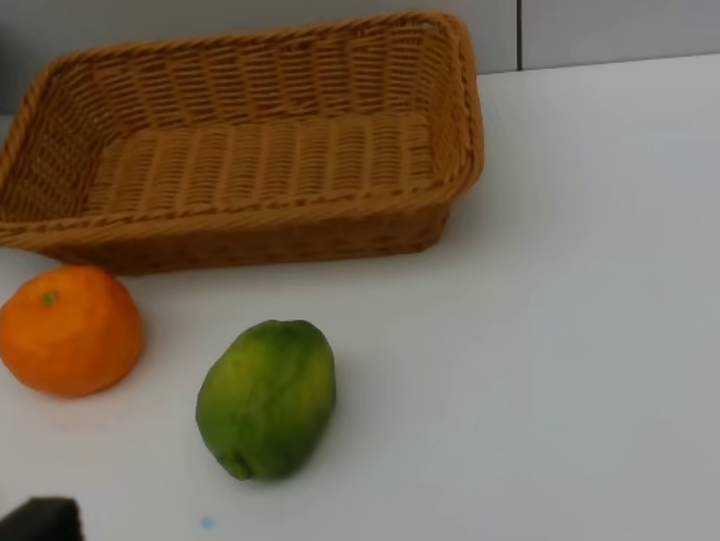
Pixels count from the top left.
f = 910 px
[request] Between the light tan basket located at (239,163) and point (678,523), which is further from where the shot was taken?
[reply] light tan basket located at (239,163)
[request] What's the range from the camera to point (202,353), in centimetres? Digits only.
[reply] 52.0
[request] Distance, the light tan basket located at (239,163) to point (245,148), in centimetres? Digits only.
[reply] 1.7
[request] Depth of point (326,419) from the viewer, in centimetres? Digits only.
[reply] 45.0
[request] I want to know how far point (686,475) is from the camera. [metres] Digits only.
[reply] 0.422
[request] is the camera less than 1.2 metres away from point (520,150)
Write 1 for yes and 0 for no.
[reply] 1
